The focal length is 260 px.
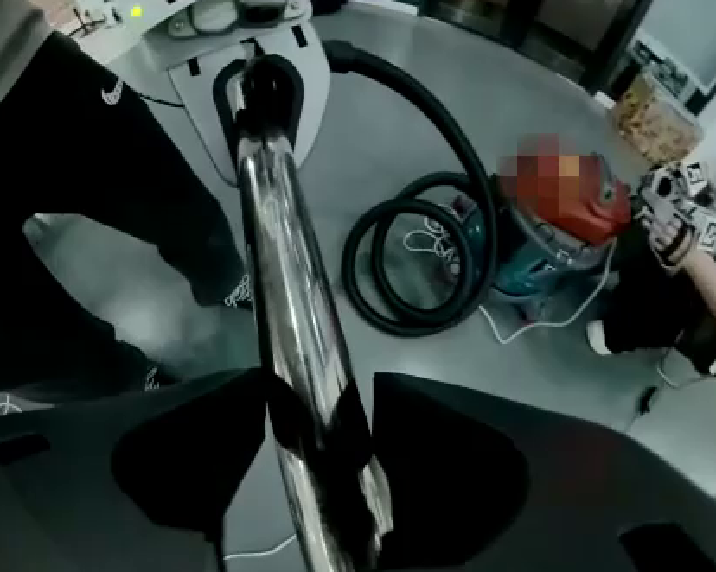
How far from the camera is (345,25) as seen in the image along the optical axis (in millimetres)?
1478

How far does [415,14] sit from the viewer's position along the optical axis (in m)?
1.683

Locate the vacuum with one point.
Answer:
(571, 204)

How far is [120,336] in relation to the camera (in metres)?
0.647

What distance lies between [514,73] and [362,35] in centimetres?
118.2

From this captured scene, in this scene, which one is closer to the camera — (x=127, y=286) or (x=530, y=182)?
(x=530, y=182)

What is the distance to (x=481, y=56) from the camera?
1.504 m

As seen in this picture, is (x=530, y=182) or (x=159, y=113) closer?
(x=530, y=182)

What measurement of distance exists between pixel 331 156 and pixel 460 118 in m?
0.746

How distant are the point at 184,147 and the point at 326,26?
159.1 cm

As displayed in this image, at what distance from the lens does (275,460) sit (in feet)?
2.016

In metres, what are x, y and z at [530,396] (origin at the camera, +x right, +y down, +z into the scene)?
(0.532, 0.348, 0.739)

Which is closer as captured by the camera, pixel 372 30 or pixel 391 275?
pixel 391 275

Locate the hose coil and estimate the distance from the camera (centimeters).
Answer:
[424, 254], 85.9 centimeters

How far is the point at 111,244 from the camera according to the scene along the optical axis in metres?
0.735

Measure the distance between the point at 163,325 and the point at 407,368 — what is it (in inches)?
29.13

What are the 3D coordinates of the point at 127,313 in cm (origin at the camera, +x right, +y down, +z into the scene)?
(-74.9, 11.7, 67.3)

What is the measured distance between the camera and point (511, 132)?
116.6 centimetres

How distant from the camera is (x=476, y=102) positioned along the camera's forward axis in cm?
122.7
